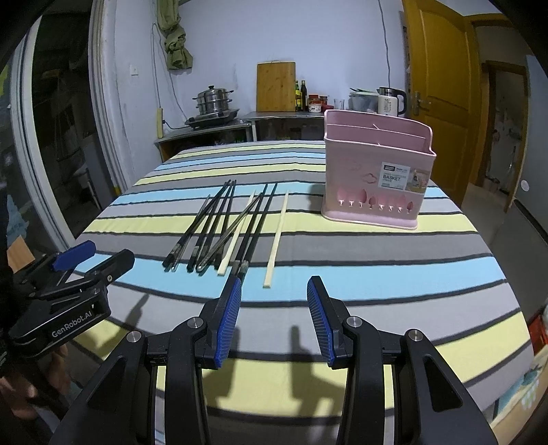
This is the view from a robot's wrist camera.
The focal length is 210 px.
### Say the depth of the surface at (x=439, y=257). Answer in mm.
195

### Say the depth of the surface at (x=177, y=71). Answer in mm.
1305

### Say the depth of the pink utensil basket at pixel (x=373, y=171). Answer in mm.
221

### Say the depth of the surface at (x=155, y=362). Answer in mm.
60

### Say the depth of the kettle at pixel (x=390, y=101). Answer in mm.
979

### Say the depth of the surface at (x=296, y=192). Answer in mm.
342

